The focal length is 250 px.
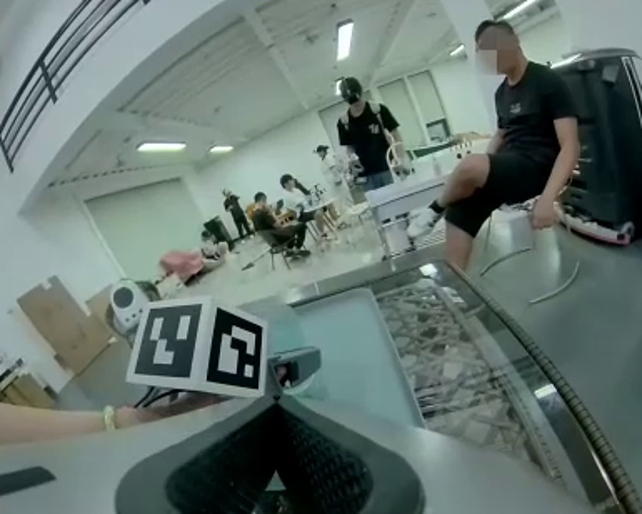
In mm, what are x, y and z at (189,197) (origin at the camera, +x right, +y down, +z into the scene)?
(-3256, -1543, 5729)

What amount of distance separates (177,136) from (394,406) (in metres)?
5.07

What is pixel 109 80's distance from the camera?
4.849ft

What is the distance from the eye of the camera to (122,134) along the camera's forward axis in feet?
8.84

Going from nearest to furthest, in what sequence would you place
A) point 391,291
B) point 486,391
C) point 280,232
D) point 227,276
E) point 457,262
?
point 486,391
point 391,291
point 457,262
point 280,232
point 227,276

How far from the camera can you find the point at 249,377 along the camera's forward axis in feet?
0.54

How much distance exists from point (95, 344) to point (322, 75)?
19.693ft

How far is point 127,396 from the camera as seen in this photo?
1504 mm

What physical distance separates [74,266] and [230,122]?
405.5 cm

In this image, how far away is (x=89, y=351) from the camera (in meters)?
2.33

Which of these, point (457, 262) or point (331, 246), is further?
point (331, 246)

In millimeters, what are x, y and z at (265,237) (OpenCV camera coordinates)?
(-763, -275, 3475)

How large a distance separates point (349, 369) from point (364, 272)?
174.6 cm

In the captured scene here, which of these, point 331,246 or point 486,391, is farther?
point 331,246

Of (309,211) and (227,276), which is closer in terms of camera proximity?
(309,211)

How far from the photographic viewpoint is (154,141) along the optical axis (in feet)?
9.85

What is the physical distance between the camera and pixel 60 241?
2.58 meters

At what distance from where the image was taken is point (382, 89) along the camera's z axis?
5.66m

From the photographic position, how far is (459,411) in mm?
230

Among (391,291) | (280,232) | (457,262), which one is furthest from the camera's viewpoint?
(280,232)

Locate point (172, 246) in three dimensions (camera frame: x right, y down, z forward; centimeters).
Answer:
(-318.7, -27.1, 487.1)

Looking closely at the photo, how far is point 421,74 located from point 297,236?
17.244 feet

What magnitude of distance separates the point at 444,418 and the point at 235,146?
6.36 meters
